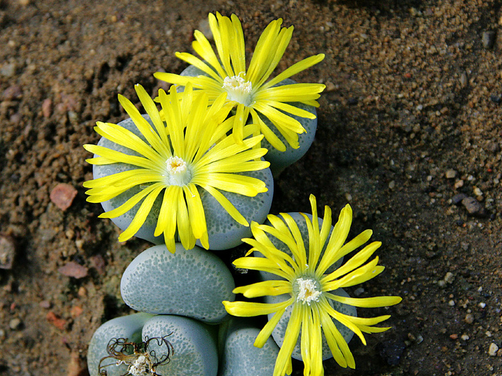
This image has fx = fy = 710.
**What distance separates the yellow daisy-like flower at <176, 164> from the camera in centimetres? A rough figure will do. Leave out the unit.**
14

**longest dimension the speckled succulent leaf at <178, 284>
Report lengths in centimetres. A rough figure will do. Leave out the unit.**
2

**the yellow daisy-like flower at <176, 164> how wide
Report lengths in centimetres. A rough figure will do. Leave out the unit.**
3

